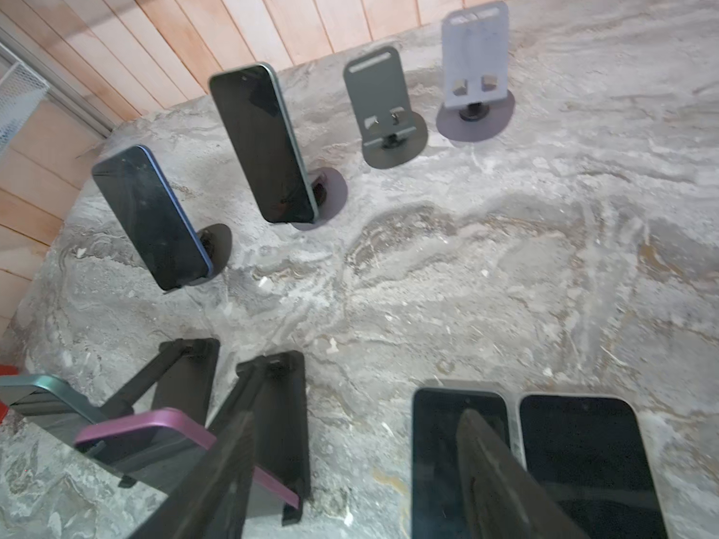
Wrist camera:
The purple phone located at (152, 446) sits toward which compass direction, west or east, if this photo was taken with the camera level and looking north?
west

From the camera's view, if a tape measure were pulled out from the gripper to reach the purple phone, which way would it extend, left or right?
left

